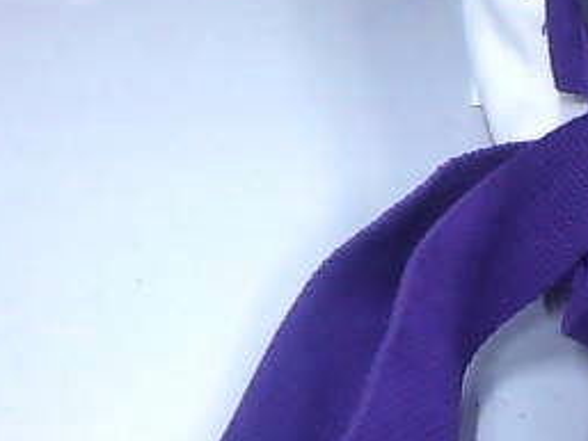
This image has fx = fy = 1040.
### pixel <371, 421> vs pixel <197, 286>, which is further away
pixel <197, 286>

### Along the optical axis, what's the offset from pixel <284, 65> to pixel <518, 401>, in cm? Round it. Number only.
-12

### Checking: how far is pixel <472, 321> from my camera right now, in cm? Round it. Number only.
25

